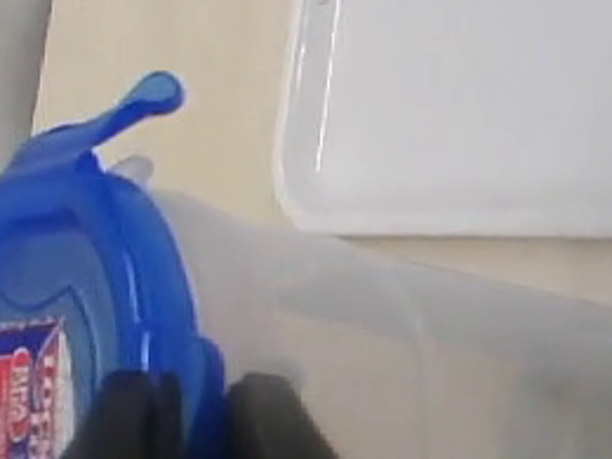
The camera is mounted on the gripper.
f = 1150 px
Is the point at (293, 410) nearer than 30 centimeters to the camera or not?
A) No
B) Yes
B

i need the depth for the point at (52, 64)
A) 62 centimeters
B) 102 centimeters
A

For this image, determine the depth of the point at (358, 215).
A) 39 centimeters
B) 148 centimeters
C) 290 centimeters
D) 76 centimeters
A

